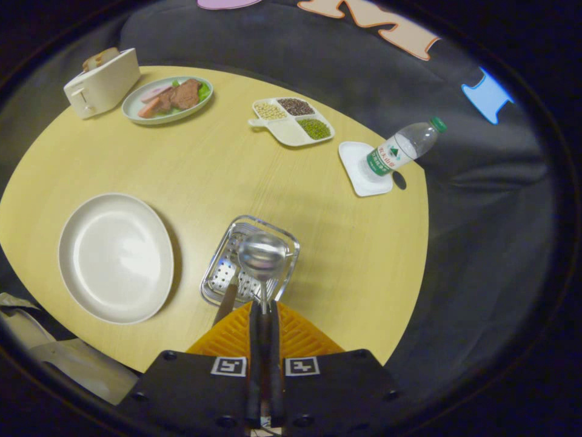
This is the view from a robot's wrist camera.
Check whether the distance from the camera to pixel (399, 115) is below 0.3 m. No.
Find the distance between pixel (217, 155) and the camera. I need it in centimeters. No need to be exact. Looks like 31 cm.
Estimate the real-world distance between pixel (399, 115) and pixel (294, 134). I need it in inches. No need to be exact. approx 14 in
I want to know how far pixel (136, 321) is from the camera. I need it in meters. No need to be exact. Depth: 0.17 m.
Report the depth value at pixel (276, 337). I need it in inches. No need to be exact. The camera is 3 in from pixel (276, 337).
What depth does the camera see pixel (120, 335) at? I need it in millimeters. Roughly 170 mm from the viewpoint.
